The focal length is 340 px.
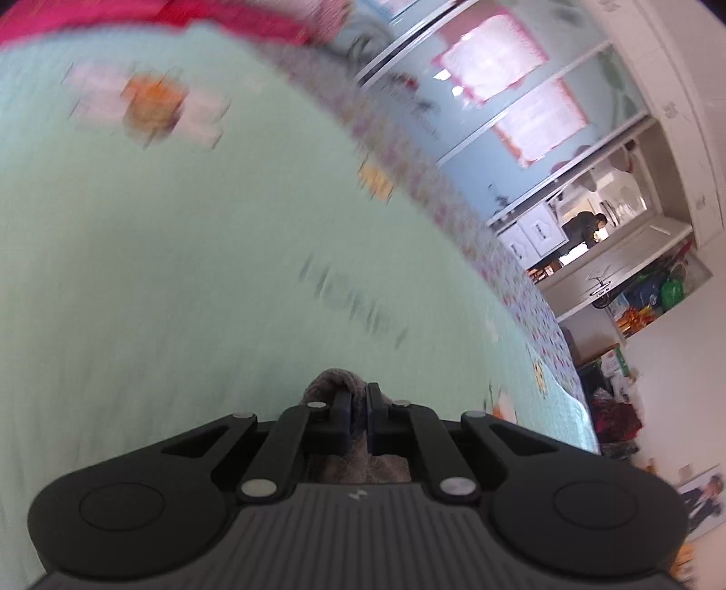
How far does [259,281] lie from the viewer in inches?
9.09

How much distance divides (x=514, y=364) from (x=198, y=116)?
627 millimetres

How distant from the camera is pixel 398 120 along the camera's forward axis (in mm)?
1856

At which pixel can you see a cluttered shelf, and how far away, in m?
[645,300], 2.050 m

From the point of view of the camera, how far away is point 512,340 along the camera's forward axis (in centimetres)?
64.9

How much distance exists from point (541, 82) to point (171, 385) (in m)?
2.319

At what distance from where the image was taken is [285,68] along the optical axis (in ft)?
1.861

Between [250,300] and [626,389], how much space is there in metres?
2.501

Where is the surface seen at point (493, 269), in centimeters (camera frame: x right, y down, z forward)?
(37.9, -10.4, 87.6)

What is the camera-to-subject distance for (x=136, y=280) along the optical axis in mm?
158

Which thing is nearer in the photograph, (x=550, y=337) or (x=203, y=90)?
(x=203, y=90)

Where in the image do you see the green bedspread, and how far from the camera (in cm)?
(182, 272), 18.5 cm

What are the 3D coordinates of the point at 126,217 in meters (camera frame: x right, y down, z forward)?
(-0.142, -0.056, 0.168)

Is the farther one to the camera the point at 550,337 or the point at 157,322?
the point at 550,337

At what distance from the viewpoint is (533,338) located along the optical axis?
0.855 metres

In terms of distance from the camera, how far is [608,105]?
1448mm

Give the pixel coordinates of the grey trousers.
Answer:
[336, 386]

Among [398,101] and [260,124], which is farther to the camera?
[398,101]

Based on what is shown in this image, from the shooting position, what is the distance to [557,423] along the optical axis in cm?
64.3

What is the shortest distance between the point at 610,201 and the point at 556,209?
912mm
